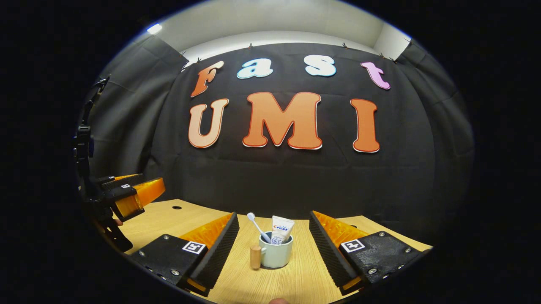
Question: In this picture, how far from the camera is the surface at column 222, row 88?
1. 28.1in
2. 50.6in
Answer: 1. 28.1in

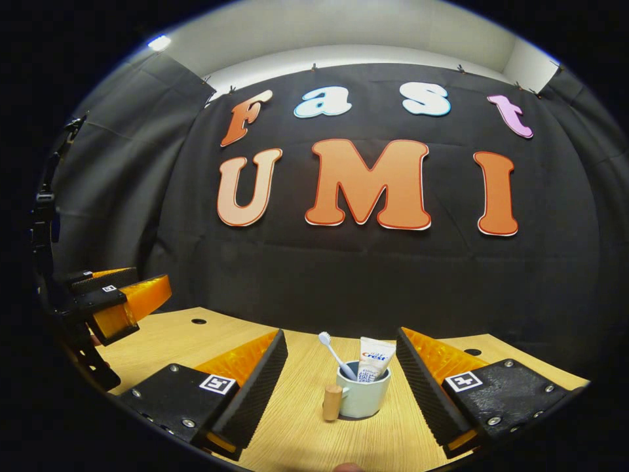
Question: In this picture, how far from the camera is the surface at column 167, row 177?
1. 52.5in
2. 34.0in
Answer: 2. 34.0in

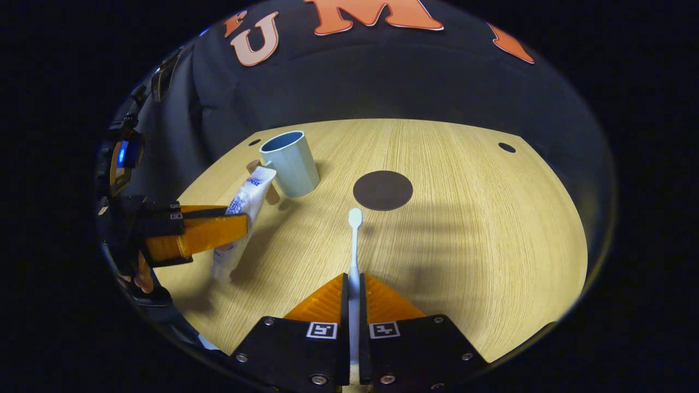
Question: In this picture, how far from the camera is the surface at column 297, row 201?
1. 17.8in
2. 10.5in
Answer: 2. 10.5in

